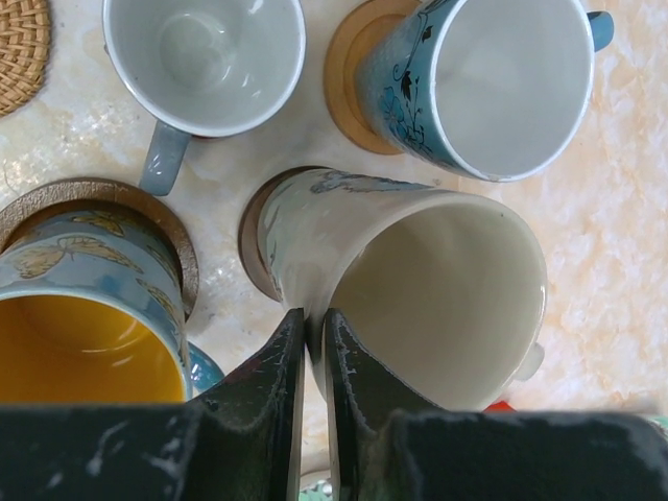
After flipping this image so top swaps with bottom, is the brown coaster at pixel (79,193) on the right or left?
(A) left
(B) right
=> A
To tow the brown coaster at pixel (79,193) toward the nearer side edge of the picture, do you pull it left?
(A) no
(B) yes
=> B
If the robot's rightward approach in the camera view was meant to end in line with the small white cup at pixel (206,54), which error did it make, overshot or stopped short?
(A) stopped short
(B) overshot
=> B
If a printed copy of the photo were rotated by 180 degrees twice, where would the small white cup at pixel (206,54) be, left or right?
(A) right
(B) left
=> B
